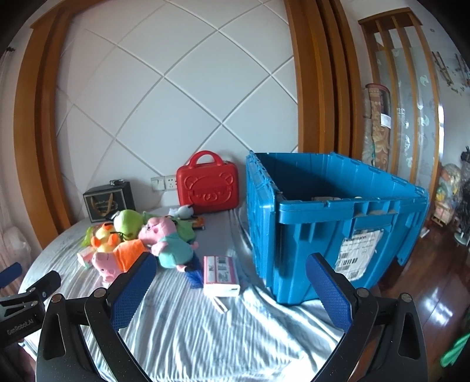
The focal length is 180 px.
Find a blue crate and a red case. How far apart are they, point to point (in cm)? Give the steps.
Blue crate: at (291, 227), depth: about 26.3 cm
Red case: at (208, 186), depth: about 81.6 cm
Gap in the image plane: about 22.3 cm
Depth gap = 81.6 - 26.3 = 55.3 cm
Straight-line distance = sqrt(gap in the image plane^2 + depth gap^2) = sqrt(22.3^2 + 55.3^2) = 59.6 cm
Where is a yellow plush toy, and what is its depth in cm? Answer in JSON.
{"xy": [105, 239], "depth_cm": 53.0}
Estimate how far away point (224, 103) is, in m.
0.849
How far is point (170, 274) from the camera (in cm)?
49.4
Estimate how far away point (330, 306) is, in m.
0.069
